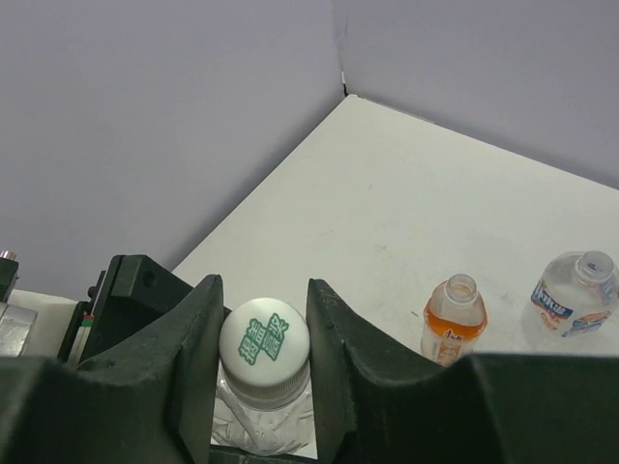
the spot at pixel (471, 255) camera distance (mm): 674
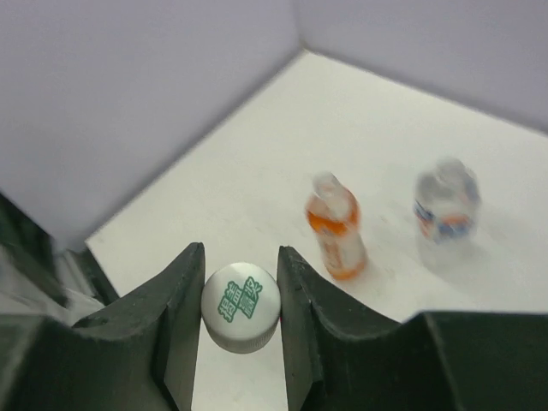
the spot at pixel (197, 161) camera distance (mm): 828
